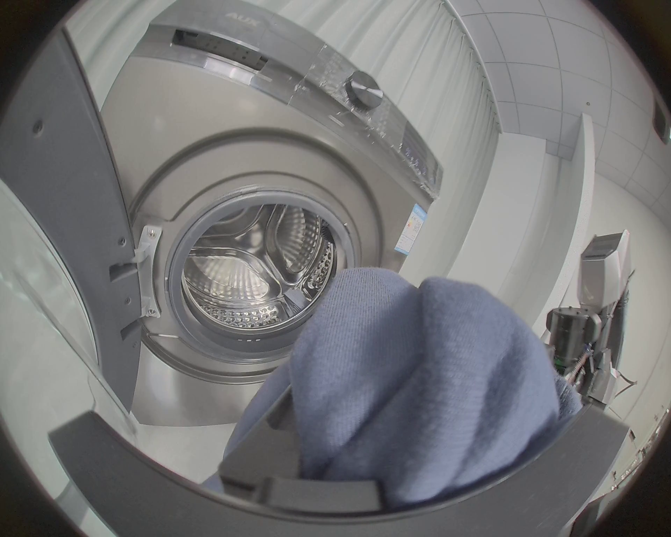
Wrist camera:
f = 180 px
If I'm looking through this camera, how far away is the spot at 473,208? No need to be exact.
About 1920 millimeters from the camera.
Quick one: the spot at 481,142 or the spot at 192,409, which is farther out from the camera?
The spot at 481,142 is further.
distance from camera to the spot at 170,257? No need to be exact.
177 millimeters from the camera.
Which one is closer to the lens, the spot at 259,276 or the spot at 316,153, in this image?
That's the spot at 316,153.
